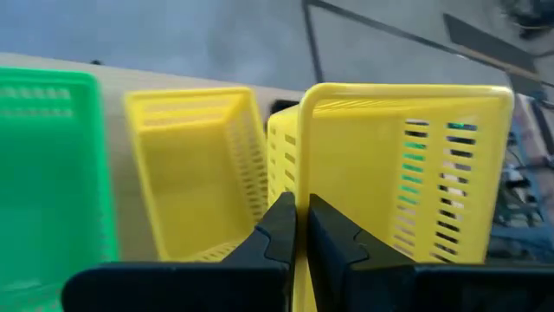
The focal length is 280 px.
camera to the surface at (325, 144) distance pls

I'd estimate 16.4 cm.

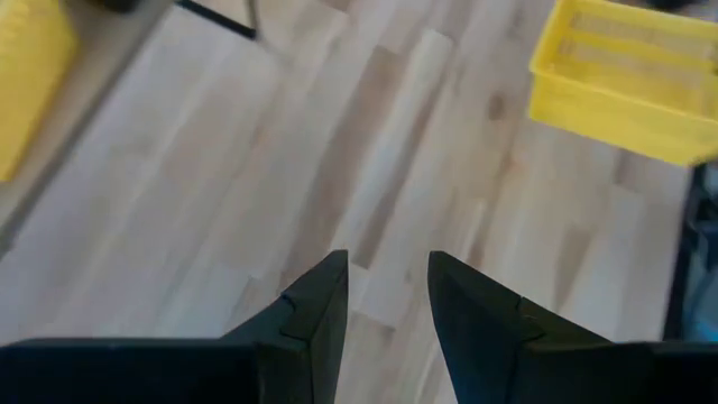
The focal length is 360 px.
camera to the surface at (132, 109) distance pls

I'd estimate 35.0 cm.

